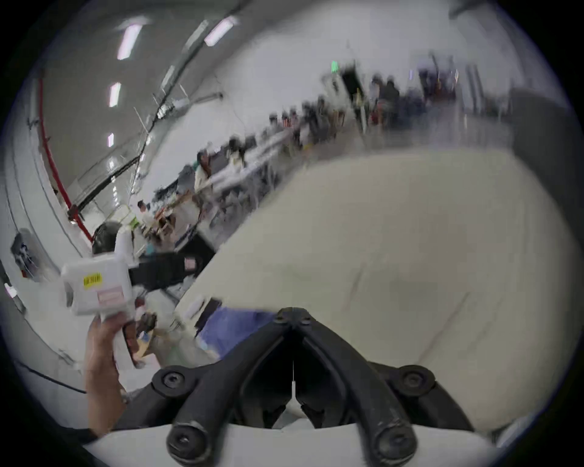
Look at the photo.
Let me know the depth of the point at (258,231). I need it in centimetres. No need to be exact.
About 97 cm from the camera.
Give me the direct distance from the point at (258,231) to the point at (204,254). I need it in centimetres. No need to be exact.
Estimated: 120 cm.
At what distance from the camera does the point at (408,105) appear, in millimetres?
Approximately 3544 mm.
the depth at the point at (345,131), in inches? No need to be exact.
Somewhere near 181 in.
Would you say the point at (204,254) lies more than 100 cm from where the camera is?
Yes.
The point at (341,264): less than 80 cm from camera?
Yes.
